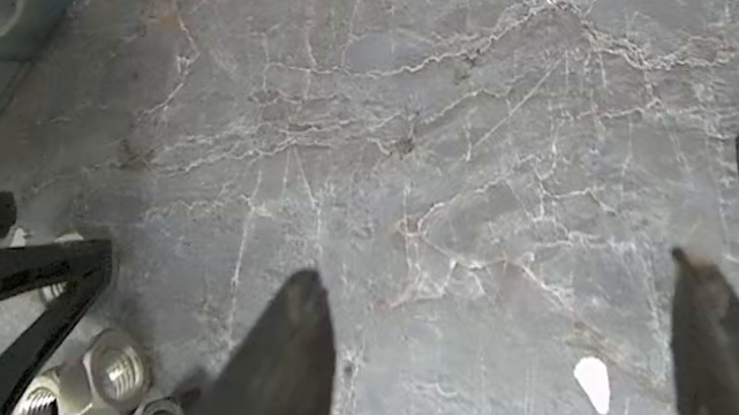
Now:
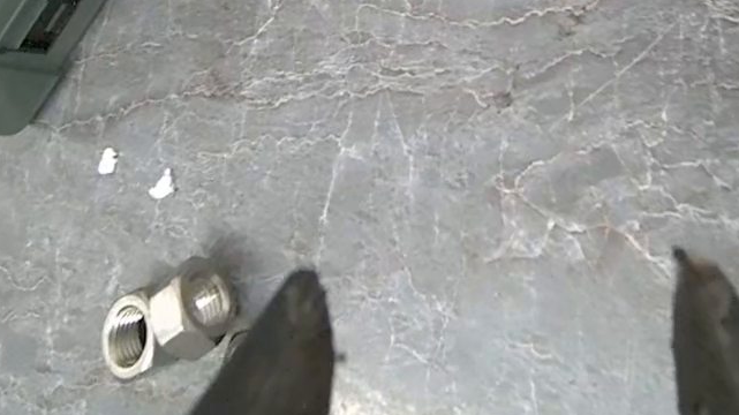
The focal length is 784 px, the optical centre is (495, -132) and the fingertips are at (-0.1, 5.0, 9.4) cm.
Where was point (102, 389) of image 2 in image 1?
out of view
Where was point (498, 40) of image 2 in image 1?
[399, 89]
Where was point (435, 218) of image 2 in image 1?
[343, 268]
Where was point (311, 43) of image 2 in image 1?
[220, 105]
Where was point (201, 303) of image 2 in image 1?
[113, 376]
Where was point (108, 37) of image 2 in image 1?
[18, 115]
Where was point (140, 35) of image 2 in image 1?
[50, 110]
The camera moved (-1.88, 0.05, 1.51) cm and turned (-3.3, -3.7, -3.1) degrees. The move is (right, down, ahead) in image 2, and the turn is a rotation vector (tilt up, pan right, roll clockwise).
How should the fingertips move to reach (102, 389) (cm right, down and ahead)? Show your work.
In image 1: out of view, so can't triangulate
Depth ≈ 26.7 cm
Right of the camera ≈ -13.5 cm
Down from the camera ≈ 16.7 cm
From the fingertips = (right, down, depth) − fingertips = (-13.5, 16.7, 26.7) − (-0.1, 5.0, 9.4) = (-13.4, 11.7, 17.3) cm
Would the fingertips close on that exact spot? no
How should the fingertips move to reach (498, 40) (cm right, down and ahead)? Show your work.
In image 1: (399, 89)
Lens distortion: small
Corrected for the turn = (399, 89) rotated by (3.3, 3.7, 3.1) degrees = (441, 36)
Parallax in x = 441 − 498 = -57 px
Pixels from centre = 441 − 495 = -54 px
Depth = (focal length × move right − pixels from centre × move ahead) / parallax = (784 × (-1.88) − (-54) × 1.51) / (-57) = (-1473.92 − (-81.54)) / (-57) = -1392.38 / (-57) = 24.4 cm
Right of the camera ≈ 0.1 cm
Down from the camera ≈ 5.0 cm
From the fingertips = (right, down, depth) − fingertips = (0.1, 5.0, 24.4) − (-0.1, 5.0, 9.4) = (0.2, 0.0, 15.0) cm
Would the fingertips close on that exact spot? no
